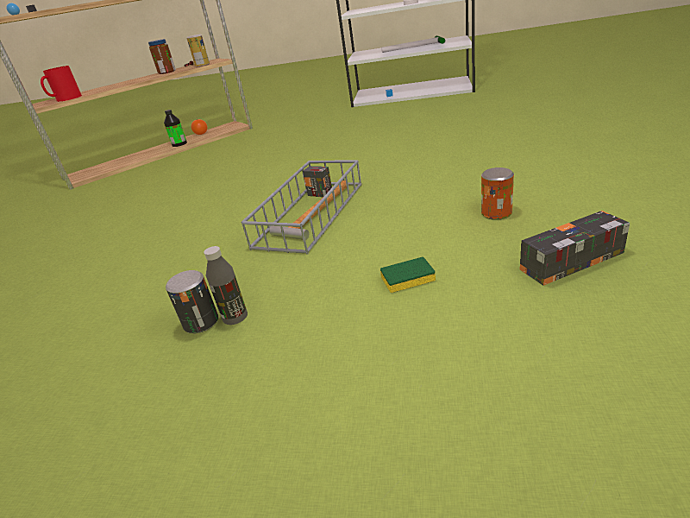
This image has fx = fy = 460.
Depth estimate for the box at x=573, y=247, please. A rough figure will do.

87 centimetres

How far would I have to move to get from the box at x=573, y=247 to the bottle at x=224, y=287 in a straight line? A rough figure will do.

67 centimetres

checking depth order, the hammer at x=296, y=230 or the sponge at x=407, y=274 nearer the camera?

the sponge

Distance of point x=607, y=360 from camera < 200 centimetres? (Y/N)

Y

Distance of the bottle at x=224, y=287 from the lens? A rough figure will do.

89 centimetres

I'd like to know the distance between the sponge at x=407, y=274 and the hammer at x=296, y=230. A rough figure will do.

37 centimetres

